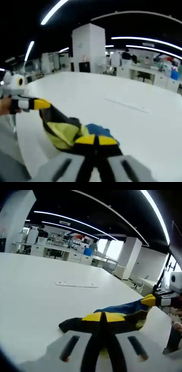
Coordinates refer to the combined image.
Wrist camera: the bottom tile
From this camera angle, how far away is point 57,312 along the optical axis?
26.5 cm

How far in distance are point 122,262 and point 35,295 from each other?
4.815 metres

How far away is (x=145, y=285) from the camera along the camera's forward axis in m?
2.077

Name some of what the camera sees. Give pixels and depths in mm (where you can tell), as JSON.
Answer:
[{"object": "table", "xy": [34, 299]}, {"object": "flat template", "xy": [77, 284], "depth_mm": 514}, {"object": "garment", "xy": [123, 312]}]

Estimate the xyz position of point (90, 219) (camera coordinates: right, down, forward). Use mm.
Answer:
(-202, -3610, 3709)

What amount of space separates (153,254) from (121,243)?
8.244 feet

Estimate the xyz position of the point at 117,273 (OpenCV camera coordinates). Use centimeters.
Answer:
(139.6, -39.5, 408.8)

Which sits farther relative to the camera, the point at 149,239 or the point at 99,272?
the point at 149,239

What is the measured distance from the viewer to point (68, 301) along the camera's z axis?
0.346 metres

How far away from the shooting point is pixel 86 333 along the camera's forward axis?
2.58 inches

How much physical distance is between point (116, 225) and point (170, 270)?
143.84 inches

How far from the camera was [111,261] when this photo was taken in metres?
2.884

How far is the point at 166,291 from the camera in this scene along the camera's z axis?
18.2cm

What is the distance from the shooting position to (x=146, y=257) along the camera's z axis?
419.2 centimetres

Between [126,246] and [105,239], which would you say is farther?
[105,239]

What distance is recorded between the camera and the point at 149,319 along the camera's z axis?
1.129 feet

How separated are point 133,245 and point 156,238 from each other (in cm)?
146.3

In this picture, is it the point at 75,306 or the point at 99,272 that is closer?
the point at 75,306
